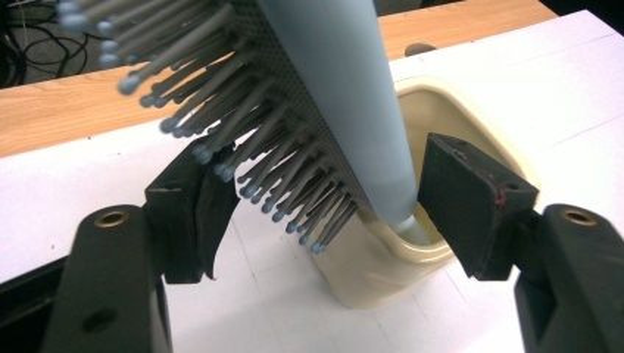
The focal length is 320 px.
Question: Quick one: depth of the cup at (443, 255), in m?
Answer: About 0.113 meters.

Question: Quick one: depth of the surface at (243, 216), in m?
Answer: About 0.228 meters.

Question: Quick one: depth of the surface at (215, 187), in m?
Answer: About 0.088 meters.

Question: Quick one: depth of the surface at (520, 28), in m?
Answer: About 0.392 meters.

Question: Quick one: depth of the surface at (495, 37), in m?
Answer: About 0.377 meters.

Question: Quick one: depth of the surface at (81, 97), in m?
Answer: About 0.292 meters.

